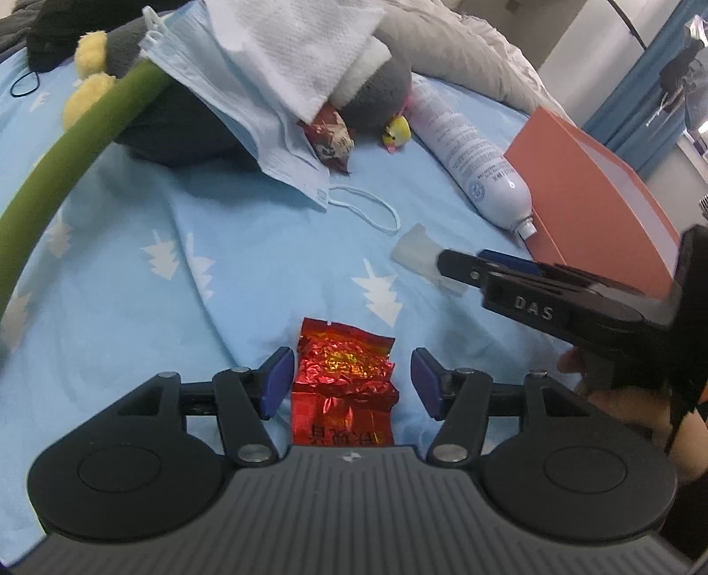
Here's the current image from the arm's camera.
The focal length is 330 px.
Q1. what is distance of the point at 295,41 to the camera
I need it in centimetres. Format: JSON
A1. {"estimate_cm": 18.5}

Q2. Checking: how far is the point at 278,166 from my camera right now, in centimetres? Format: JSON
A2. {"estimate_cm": 21.6}

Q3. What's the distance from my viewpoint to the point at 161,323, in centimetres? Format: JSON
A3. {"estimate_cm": 15.5}

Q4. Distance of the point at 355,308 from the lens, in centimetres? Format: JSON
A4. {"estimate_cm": 20.4}

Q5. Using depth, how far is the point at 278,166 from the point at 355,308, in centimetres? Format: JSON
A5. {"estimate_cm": 10.9}

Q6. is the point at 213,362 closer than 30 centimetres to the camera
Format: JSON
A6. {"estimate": true}

